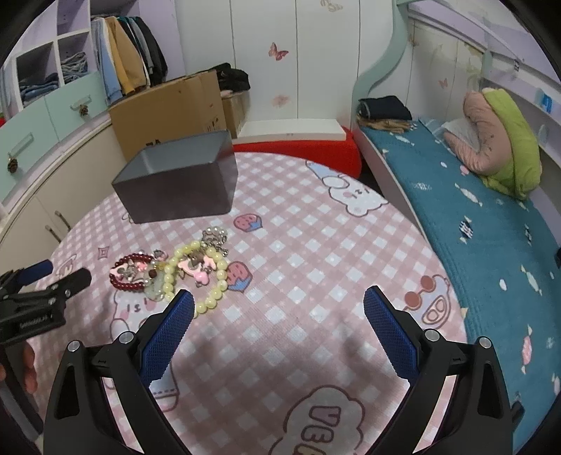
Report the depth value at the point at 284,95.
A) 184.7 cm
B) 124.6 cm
B
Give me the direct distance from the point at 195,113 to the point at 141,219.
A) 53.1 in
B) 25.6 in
B
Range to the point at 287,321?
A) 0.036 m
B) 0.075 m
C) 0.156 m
C
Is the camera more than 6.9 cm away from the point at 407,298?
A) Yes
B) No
A
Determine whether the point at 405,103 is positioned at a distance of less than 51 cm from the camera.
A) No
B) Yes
A
